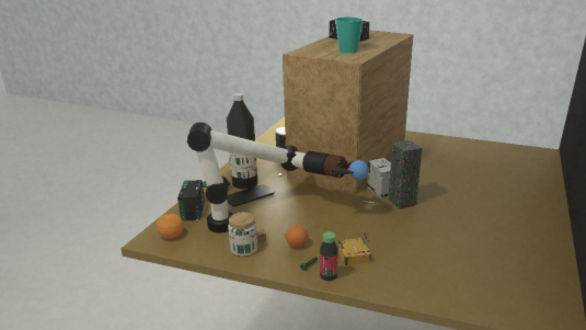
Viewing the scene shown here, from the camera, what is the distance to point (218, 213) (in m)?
1.489

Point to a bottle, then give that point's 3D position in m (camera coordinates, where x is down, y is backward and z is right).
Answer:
(244,129), at (-0.110, -1.668, -0.150)

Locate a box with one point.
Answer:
[191,200]

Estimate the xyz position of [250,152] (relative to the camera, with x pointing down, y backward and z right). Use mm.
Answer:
(-34, -1501, -121)

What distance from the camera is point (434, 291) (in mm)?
1223

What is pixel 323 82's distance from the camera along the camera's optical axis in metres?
1.602

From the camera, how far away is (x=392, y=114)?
1878 millimetres

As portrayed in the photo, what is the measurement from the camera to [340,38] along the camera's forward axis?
1637 millimetres

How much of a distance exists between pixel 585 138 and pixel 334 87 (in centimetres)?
77.2

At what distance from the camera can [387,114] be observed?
1.822 m

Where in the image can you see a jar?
(242, 234)

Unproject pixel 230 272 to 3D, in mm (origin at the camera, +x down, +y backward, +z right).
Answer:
(277, -1329, -160)

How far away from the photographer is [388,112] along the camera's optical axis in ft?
5.997

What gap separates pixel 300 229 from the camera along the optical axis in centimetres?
139.8

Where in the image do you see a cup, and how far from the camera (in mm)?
[348, 34], 1614 mm

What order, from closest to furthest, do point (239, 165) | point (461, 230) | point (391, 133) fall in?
point (461, 230) < point (239, 165) < point (391, 133)

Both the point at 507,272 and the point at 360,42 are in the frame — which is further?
the point at 360,42

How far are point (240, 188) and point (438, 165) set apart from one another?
0.737 metres

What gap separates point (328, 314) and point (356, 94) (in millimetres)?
1280

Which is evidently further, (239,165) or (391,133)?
(391,133)

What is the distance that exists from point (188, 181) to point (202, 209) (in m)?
0.098
